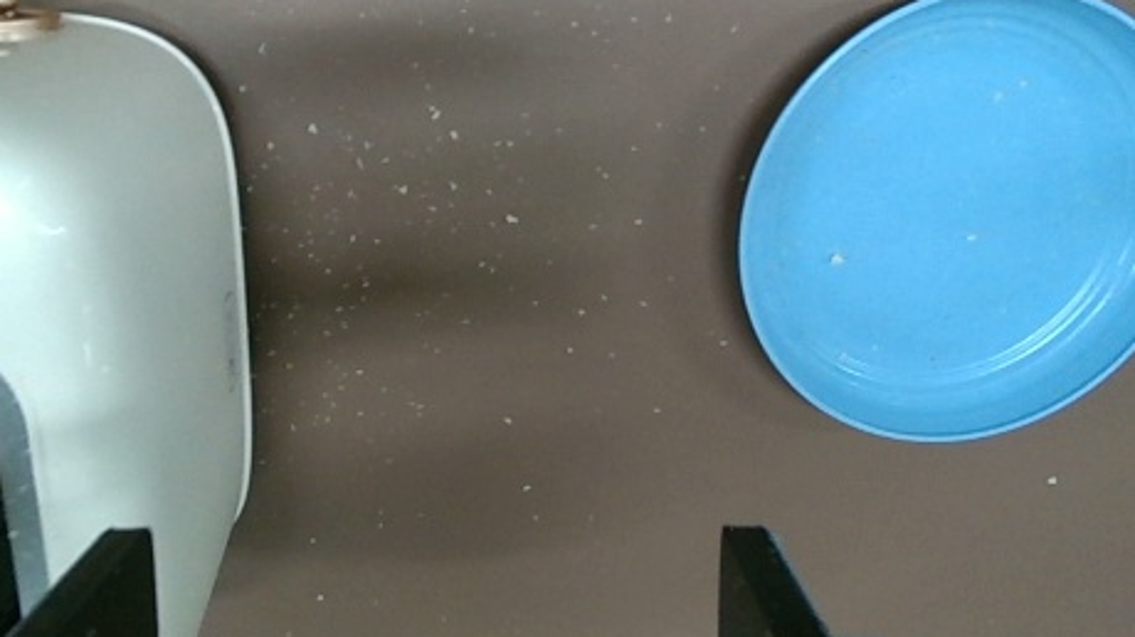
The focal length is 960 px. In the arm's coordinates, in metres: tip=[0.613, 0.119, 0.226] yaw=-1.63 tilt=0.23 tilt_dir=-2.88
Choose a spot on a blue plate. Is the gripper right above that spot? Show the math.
Blue plate: at (973, 218)
Going straight down, the gripper lands at: (430, 166)
Gap right in the image ≈ 0.228 m
Gap up in the image ≈ -0.033 m
Image right, in the arm's axes = (cos(yaw), sin(yaw)) = (cos(-1.63), sin(-1.63)) = (-0.059, -0.998)
Image up, in the arm's axes = (-sin(yaw), cos(yaw)) = (0.998, -0.059)
Move = gap right × image right + gap up × image up = 0.228 × (-0.059, -0.998) + (-0.033) × (0.998, -0.059) = (-0.046, -0.226) m
Goal = tip + move = (0.613, 0.119) + (-0.046, -0.226) = (0.567, -0.107) m
Length of the move = √((-0.046)² + (-0.226)²) = 0.231 m
Lined up (within 0.02 m)? 0.231 ≥ 0.02, so no
